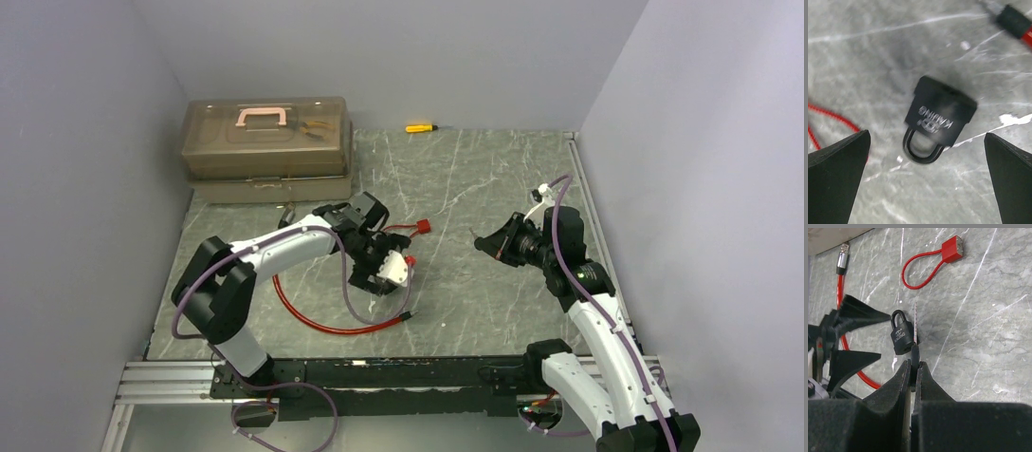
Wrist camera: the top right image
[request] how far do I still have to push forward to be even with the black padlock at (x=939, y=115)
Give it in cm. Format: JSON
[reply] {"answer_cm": 2.9}
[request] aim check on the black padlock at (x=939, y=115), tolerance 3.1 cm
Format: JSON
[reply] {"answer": true}
